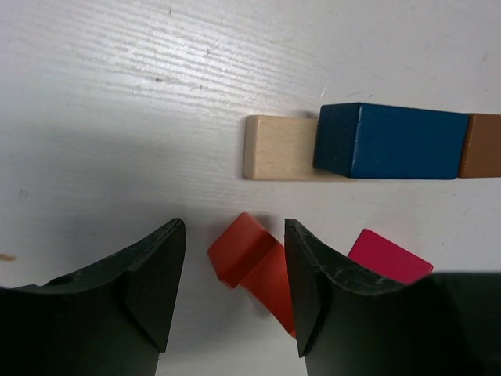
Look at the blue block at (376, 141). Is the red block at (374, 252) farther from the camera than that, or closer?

farther

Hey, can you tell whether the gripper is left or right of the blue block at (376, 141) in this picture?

left

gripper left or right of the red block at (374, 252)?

left

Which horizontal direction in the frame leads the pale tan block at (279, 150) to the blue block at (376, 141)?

right

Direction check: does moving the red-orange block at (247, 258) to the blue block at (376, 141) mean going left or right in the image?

right

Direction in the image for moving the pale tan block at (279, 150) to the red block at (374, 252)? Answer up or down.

down

